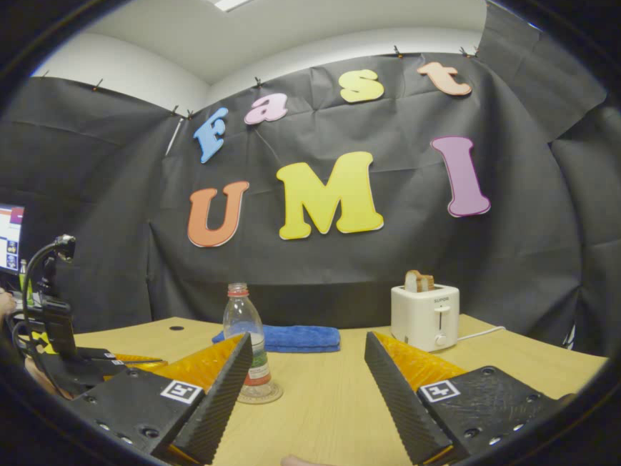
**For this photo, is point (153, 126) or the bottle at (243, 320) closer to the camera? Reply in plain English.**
Comparing point (153, 126) with the bottle at (243, 320), the nearer to the camera is the bottle at (243, 320).

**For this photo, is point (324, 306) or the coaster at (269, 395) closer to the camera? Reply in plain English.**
Comparing point (324, 306) with the coaster at (269, 395), the nearer to the camera is the coaster at (269, 395).

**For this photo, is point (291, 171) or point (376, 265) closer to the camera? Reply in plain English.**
Comparing point (291, 171) with point (376, 265), the nearer to the camera is point (376, 265).

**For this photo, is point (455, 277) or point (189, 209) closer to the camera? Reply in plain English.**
Comparing point (455, 277) with point (189, 209), the nearer to the camera is point (455, 277).

